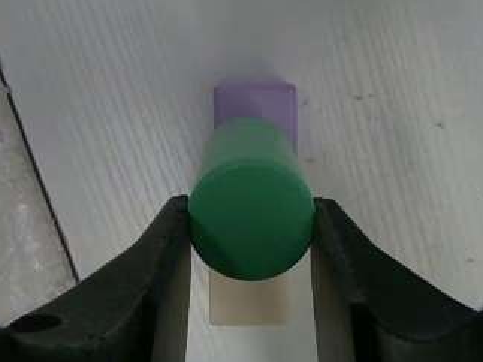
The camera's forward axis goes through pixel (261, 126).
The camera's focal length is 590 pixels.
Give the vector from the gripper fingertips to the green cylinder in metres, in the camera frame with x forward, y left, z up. -0.014, 0.001, 0.000
